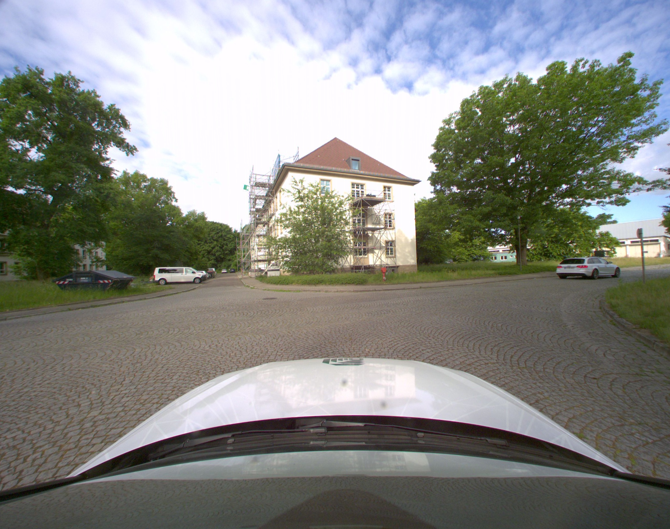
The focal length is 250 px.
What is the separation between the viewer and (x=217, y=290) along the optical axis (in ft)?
59.4

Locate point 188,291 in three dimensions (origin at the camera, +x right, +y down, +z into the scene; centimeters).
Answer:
(-1180, 216, 1951)

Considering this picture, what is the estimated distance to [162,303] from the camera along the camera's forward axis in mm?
11361

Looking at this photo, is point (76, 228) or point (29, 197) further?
point (29, 197)

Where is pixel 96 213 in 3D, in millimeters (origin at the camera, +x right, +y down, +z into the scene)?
(-27262, -5519, 28070)

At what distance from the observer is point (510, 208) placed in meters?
24.6

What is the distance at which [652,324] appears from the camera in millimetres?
4808

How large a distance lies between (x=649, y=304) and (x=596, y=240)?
158ft

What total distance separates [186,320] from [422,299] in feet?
26.8

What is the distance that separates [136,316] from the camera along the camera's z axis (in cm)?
807

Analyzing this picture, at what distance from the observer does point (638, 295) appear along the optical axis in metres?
7.67

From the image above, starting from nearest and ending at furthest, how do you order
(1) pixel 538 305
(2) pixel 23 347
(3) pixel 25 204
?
1. (2) pixel 23 347
2. (1) pixel 538 305
3. (3) pixel 25 204

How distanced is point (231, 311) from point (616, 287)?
46.0ft

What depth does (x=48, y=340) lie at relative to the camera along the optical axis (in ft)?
18.4

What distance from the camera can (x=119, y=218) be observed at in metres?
40.3

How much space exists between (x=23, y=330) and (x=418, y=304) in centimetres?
1137

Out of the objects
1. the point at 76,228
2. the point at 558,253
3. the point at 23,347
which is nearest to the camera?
the point at 23,347

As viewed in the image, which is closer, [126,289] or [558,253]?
[126,289]

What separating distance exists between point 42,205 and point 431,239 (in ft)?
160

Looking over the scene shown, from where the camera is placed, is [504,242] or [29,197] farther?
[29,197]

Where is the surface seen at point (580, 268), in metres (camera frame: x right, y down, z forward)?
(14.75, 0.32, 15.35)

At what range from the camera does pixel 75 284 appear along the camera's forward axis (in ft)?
50.1

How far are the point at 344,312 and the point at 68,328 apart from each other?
7577mm
